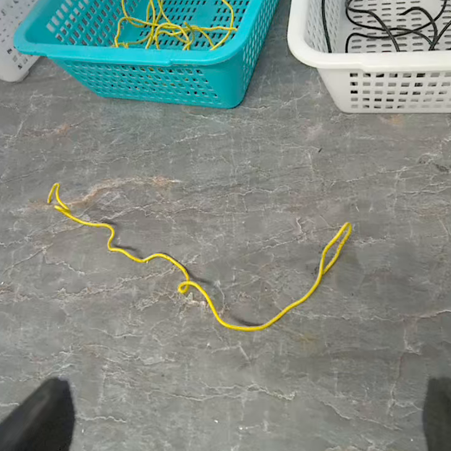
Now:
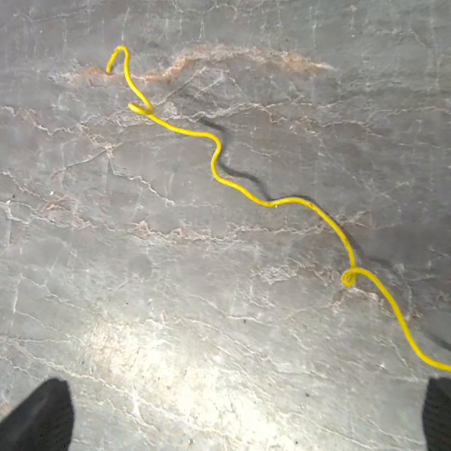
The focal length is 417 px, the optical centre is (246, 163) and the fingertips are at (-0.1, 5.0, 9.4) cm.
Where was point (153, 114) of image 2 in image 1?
[74, 220]
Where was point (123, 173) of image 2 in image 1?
[52, 261]
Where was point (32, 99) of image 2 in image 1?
out of view
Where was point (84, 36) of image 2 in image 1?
[35, 186]
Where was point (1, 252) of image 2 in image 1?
out of view
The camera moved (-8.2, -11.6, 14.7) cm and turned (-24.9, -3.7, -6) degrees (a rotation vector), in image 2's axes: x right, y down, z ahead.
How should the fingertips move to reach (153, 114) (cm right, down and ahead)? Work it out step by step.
Same point in image 1: (74, 220)
Lens distortion: small, but non-square pixels can throw off triangulation
Estimated depth ≈ 26.7 cm
Right of the camera = (x - centre x) * depth / focal length = (153 - 246) * 26.7 / 417 = -6.0 cm
Down from the camera = (y - centre y) * depth / focal length = (114 - 163) * 26.7 / 417 = -3.1 cm
Offset = (right, down, depth) - fingertips = (-6.0, -3.1, 26.7) - (-0.1, 5.0, 9.4) = (-5.9, -8.1, 17.3) cm
Between the fingers? no
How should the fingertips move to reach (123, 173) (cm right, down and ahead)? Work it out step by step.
Same point in image 1: (52, 261)
Lens distortion: small, but non-square pixels can throw off triangulation
Estimated depth ≈ 26.4 cm
Right of the camera = (x - centre x) * depth / focal length = (123 - 246) * 26.4 / 417 = -7.8 cm
Down from the camera = (y - centre y) * depth / focal length = (173 - 163) * 26.4 / 417 = 0.6 cm
Offset = (right, down, depth) - fingertips = (-7.8, 0.6, 26.4) - (-0.1, 5.0, 9.4) = (-7.7, -4.4, 17.0) cm
Between the fingers? no
